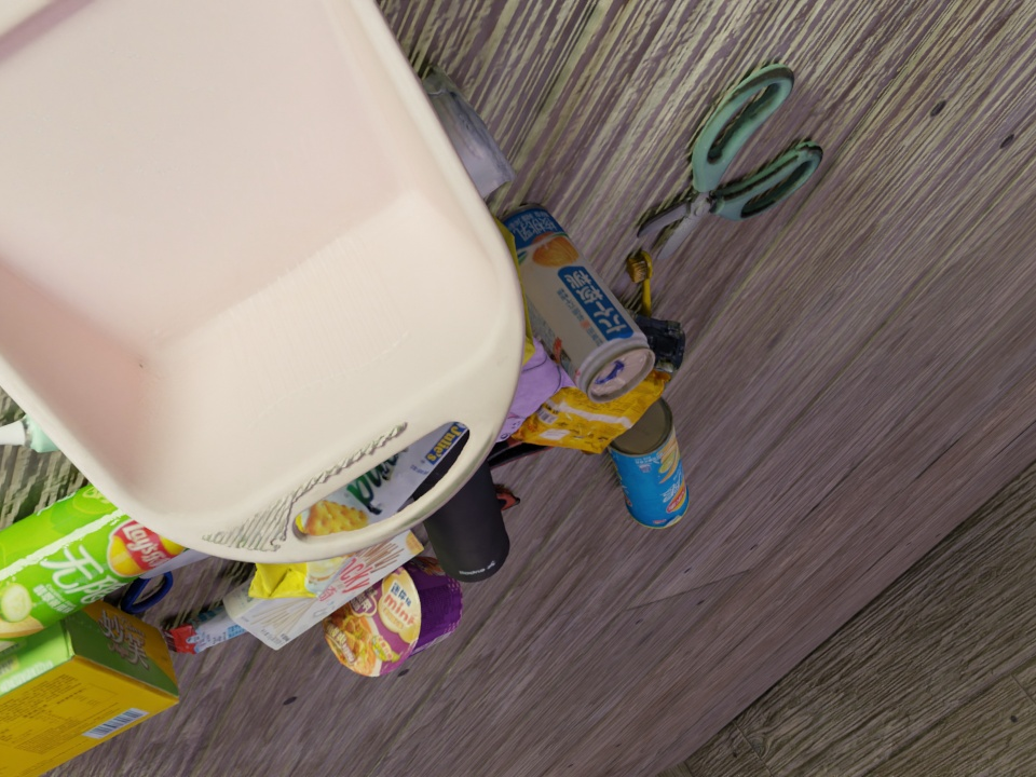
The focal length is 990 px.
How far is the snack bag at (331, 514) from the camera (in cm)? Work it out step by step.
Edges: (509, 232), (306, 532)
True size across the view: about 21.9 cm
Apparent size = sqrt((509 - 306)^2 + (532 - 232)^2) = 362 px
Distance from the camera = focal length * true size / apparent size = 990 * 21.9 / 362 = 59.9 cm
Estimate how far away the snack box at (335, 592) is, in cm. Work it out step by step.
Edges: (252, 635), (410, 530)
True size across the view: about 16.0 cm
Apparent size = sqrt((410 - 252)^2 + (635 - 530)^2) = 190 px
Distance from the camera = focal length * true size / apparent size = 990 * 16.0 / 190 = 83.4 cm
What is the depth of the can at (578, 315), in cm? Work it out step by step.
Edges: (504, 221), (635, 387)
True size across the view: about 13.6 cm
Apparent size = sqrt((635 - 504)^2 + (387 - 221)^2) = 211 px
Distance from the camera = focal length * true size / apparent size = 990 * 13.6 / 211 = 63.8 cm
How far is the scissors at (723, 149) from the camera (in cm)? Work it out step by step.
Edges: (656, 258), (812, 140)
True size across the view: about 14.7 cm
Apparent size = sqrt((812 - 656)^2 + (258 - 140)^2) = 196 px
Distance from the camera = focal length * true size / apparent size = 990 * 14.7 / 196 = 74.2 cm
